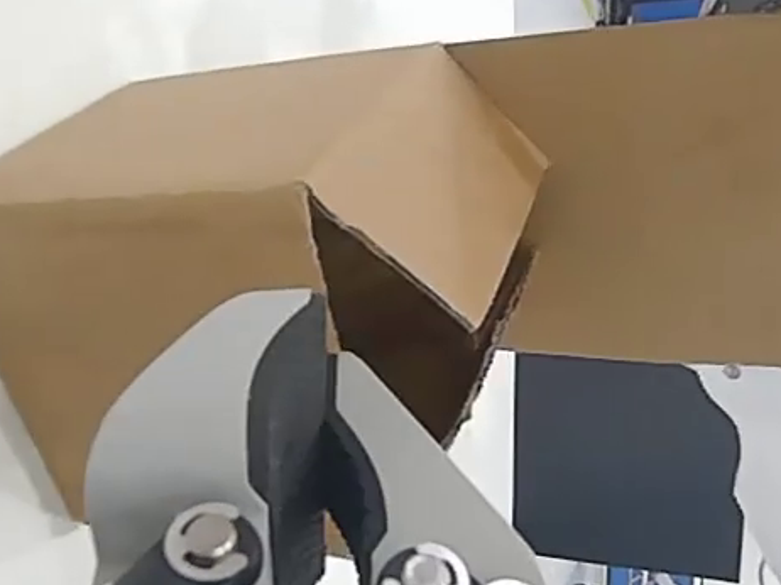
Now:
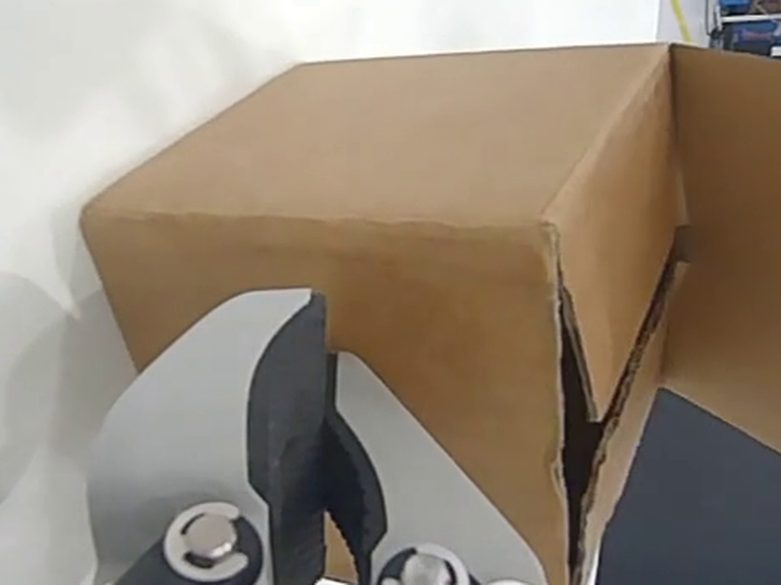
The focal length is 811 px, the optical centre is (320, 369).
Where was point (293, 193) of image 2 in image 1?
[108, 175]
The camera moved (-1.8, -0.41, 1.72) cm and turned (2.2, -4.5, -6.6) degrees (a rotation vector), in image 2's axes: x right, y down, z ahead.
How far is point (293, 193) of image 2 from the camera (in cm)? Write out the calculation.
Same point in image 1: (108, 175)
Lens distortion: small
With the camera's turn undone = (108, 175) rotated by (-2.2, 4.5, 6.6) degrees = (197, 192)
Disparity in x = 197 - 293 = -96 px
Pixels from centre = 197 - 320 = -123 px
Depth = (focal length * move right - pixels from centre * move ahead) / disparity = (811 * (-1.8) - (-123) * 1.72) / (-96) = (-1459.8 - (-211.56)) / (-96) = -1248.24 / (-96) = 13.0 cm
